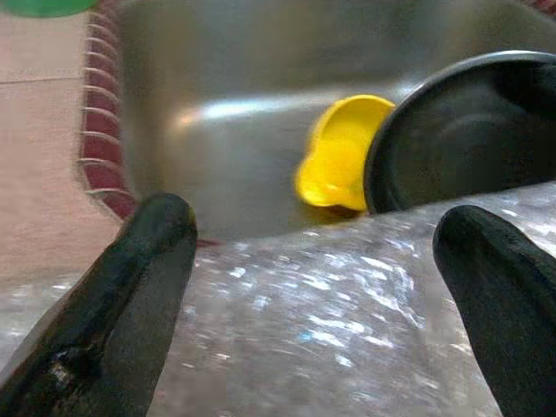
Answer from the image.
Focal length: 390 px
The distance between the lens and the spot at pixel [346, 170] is 36.0 cm.
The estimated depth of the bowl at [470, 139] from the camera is 24.7 cm.
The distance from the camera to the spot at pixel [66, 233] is 13.6 cm.
